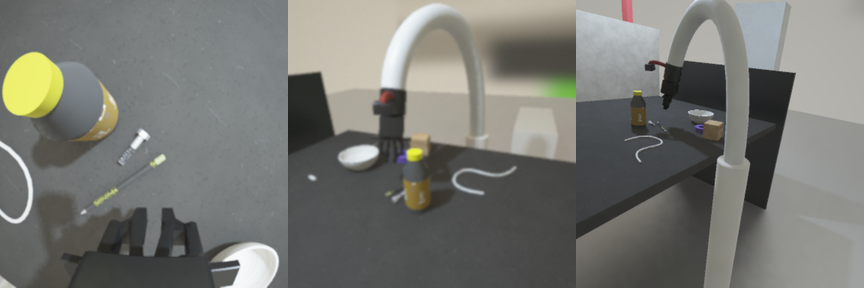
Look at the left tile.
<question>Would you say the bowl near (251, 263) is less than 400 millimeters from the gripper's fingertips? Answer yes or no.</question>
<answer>yes</answer>
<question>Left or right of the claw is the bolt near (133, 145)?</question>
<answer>Hmm, left.</answer>
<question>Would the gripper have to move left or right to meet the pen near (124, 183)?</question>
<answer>Left!</answer>
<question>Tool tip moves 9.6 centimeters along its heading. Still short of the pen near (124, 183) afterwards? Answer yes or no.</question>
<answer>no</answer>
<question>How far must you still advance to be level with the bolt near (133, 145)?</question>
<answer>Looks like 6.9 centimeters.</answer>
